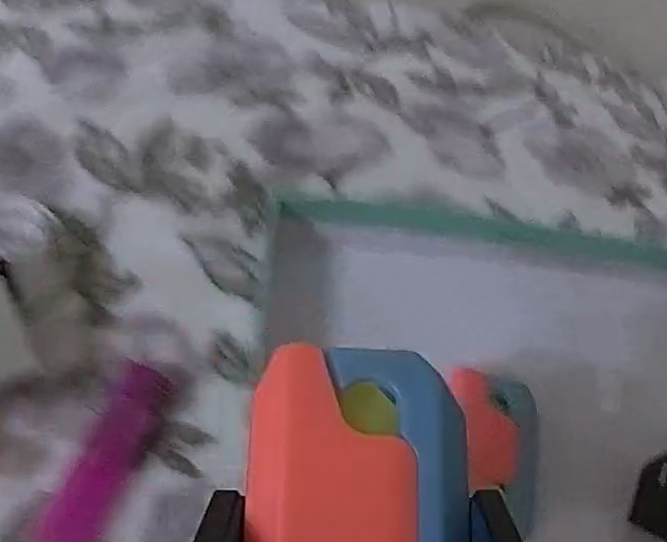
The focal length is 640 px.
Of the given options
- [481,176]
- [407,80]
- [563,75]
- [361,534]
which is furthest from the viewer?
[563,75]

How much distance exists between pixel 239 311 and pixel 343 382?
15.2 centimetres

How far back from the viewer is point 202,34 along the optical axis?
368 millimetres

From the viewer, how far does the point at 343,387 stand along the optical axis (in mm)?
115

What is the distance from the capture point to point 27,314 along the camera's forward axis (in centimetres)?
24.4

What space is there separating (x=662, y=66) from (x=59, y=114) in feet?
1.538

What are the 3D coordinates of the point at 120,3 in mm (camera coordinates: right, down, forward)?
(-140, -180, 379)

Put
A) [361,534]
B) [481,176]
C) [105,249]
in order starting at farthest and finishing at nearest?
[481,176], [105,249], [361,534]

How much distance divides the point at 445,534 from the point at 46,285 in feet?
0.697

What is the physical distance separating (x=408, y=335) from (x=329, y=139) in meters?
0.120

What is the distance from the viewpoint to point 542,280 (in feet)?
0.966

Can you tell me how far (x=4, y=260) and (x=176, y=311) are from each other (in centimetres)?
7.4

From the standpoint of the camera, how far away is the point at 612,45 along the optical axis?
0.472 meters

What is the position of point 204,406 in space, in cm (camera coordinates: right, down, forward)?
(-4.9, 5.1, 23.5)

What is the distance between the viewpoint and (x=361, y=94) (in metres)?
0.356

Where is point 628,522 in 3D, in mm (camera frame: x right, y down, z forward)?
(124, 103, 230)

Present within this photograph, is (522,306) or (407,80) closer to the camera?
(522,306)

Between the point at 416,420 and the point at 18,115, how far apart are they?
294 millimetres

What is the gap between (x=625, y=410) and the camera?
26.2cm

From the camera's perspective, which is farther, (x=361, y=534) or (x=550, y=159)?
(x=550, y=159)

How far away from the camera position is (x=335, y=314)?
265 millimetres

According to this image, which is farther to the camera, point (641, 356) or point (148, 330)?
point (641, 356)

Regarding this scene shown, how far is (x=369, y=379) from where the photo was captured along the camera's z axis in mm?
116
